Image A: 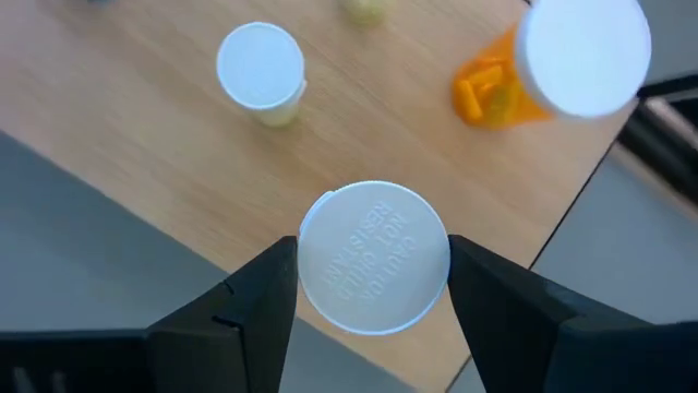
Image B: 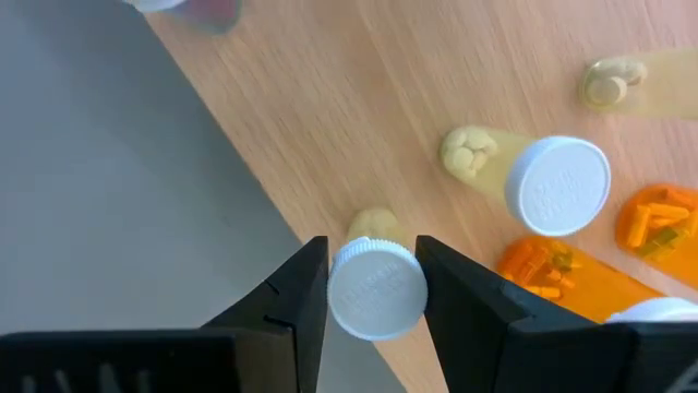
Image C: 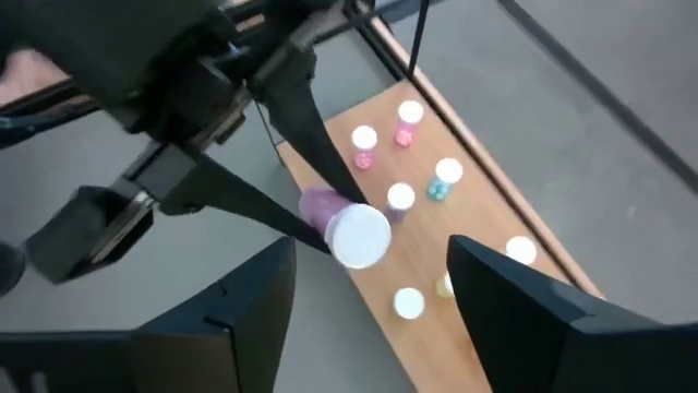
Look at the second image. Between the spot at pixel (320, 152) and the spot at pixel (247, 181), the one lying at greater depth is the spot at pixel (247, 181).
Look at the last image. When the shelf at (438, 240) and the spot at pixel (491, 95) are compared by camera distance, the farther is the spot at pixel (491, 95).
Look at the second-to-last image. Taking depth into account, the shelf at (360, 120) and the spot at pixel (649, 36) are 4.9 inches apart.
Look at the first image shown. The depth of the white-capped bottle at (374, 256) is 3.9 inches.
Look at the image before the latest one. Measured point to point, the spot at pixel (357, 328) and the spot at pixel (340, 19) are 4.2 inches apart.
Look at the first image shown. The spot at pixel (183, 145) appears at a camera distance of 6.4 inches.
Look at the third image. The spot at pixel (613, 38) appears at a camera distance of 59.9 inches.
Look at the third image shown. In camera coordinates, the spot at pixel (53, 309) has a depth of 16.8 inches.
